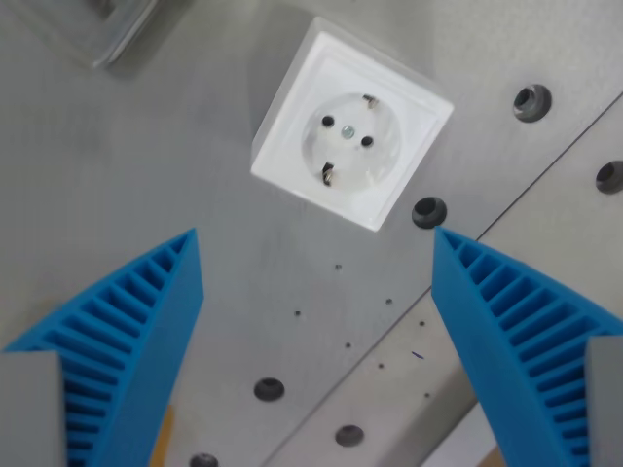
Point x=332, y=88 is 5.1 centimetres above the table.
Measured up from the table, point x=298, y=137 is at 5.0 centimetres.
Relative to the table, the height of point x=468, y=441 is 2.1 centimetres.
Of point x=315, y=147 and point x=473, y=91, point x=473, y=91 is lower.
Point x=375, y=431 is 0.0 centimetres above the table.
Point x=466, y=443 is 2.1 centimetres above the table.
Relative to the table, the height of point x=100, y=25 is 1.7 centimetres.
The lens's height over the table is 27.5 centimetres.
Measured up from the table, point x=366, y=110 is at 3.5 centimetres.
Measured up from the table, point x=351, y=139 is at 3.3 centimetres.
